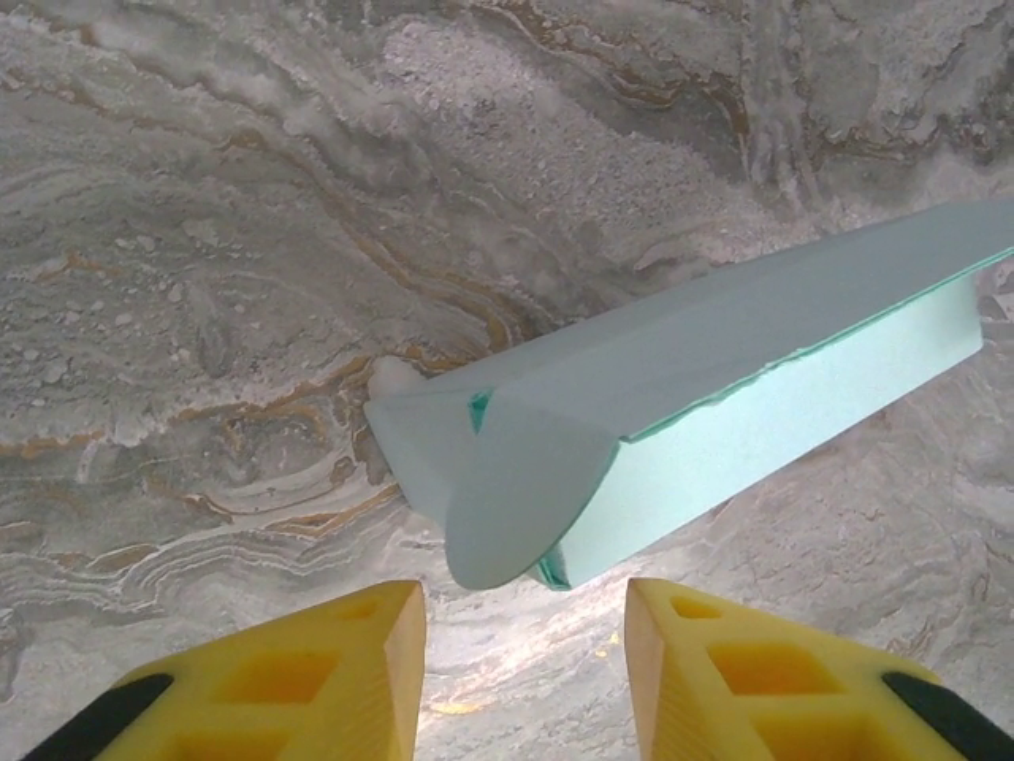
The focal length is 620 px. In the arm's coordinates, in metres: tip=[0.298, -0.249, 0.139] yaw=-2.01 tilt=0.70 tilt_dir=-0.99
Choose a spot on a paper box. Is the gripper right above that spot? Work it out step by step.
Paper box: pixel (572, 447)
Going straight down, the gripper lands at: (374, 535)
Gap right in the image ≈ 0.006 m
Gap up in the image ≈ 0.025 m
Image right, in the arm's axes = (cos(yaw), sin(yaw)) = (cos(-2.01), sin(-2.01)) = (-0.425, -0.905)
Image up, in the arm's axes = (-sin(yaw), cos(yaw)) = (0.905, -0.425)
Move = gap right × image right + gap up × image up = 0.006 × (-0.425, -0.905) + 0.025 × (0.905, -0.425) = (0.020, -0.016) m
Target = tip + move = (0.298, -0.249) + (0.020, -0.016) = (0.318, -0.265) m
Length of the move = √(0.020² + (-0.016)²) = 0.026 m
Lined up (within 0.02 m)? 0.026 ≥ 0.02, so no
